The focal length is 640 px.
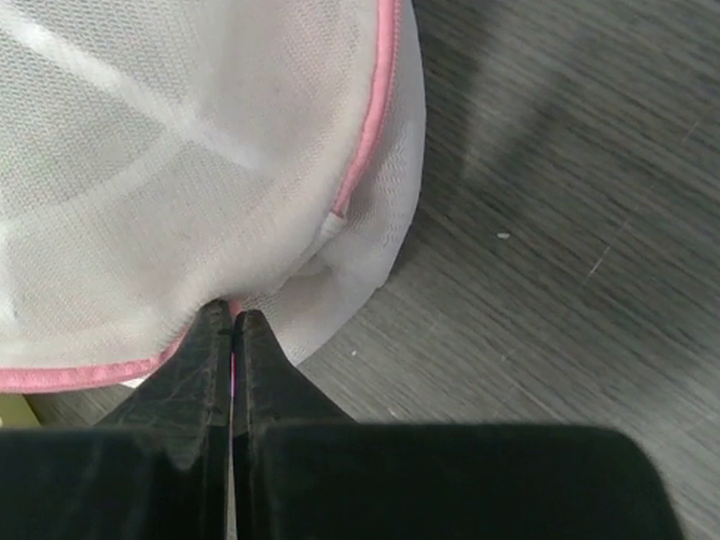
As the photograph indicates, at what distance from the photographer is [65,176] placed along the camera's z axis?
4.47 inches

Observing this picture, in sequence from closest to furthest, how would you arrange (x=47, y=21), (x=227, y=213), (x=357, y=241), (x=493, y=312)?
(x=47, y=21)
(x=227, y=213)
(x=357, y=241)
(x=493, y=312)

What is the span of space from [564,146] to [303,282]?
0.072 meters

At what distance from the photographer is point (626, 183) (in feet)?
0.536

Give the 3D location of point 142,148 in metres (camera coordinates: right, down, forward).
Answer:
(-0.041, -0.023, 0.115)

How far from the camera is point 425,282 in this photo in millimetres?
187

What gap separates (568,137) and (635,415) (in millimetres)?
72

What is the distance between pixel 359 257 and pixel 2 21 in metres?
0.096

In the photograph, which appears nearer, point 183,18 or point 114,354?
point 183,18

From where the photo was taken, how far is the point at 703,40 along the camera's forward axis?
0.495 feet

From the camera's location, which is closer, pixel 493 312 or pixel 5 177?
pixel 5 177

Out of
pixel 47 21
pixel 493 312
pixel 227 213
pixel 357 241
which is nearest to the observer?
pixel 47 21

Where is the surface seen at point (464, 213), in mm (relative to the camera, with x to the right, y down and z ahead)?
(27, -15, 178)

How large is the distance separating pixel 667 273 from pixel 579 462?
14.2 centimetres

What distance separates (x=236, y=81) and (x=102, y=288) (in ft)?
0.165

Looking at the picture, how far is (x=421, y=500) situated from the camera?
34 mm

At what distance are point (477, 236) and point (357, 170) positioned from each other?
5.8cm

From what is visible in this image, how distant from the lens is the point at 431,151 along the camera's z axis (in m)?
0.177

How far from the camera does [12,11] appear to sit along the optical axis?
10.0 centimetres

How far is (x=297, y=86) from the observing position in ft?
0.402

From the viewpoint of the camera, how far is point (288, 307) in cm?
16.4

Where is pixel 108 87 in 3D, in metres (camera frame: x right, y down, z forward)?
(-0.046, -0.033, 0.109)

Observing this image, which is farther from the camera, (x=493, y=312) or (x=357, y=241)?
(x=493, y=312)
